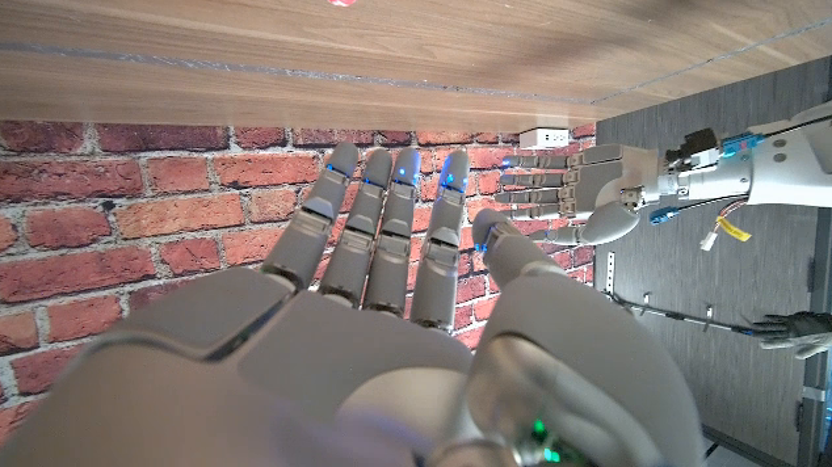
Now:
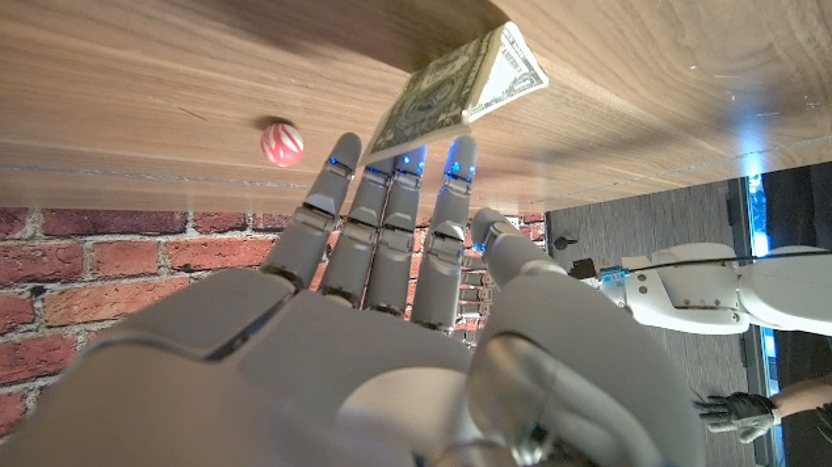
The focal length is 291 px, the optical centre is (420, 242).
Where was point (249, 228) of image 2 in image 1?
[290, 144]
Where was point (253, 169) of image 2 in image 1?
[297, 48]
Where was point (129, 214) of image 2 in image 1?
[174, 129]
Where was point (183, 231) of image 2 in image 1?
[226, 147]
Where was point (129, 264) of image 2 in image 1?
[182, 180]
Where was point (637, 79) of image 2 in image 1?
out of view
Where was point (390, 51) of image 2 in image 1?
out of view
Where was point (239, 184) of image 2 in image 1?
[280, 75]
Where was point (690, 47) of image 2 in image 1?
out of view
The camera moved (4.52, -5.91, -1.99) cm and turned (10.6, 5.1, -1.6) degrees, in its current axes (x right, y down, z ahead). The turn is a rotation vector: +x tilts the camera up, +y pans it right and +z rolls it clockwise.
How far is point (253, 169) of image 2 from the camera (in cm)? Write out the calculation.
Same point in image 1: (297, 48)
Lens distortion: small, but non-square pixels can throw off triangulation
Depth ≈ 35.7 cm
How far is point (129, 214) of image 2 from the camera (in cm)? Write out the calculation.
Same point in image 1: (174, 129)
Lens distortion: small, but non-square pixels can throw off triangulation
Depth ≈ 54.1 cm
